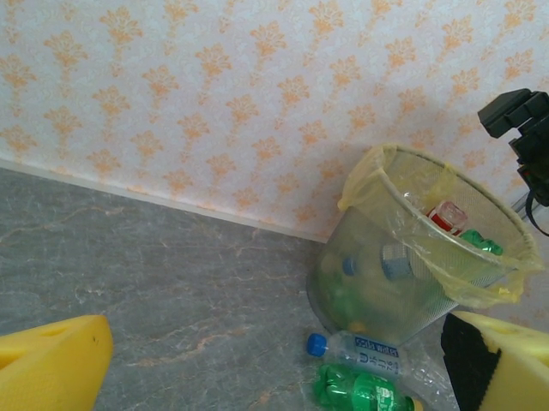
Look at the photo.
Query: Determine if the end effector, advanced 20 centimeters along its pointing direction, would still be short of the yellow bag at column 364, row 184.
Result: yes
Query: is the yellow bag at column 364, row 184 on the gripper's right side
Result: yes
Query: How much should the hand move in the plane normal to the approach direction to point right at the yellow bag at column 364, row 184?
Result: 13.0 centimeters right; 11.3 centimeters down
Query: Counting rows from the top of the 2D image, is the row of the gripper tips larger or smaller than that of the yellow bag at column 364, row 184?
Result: larger
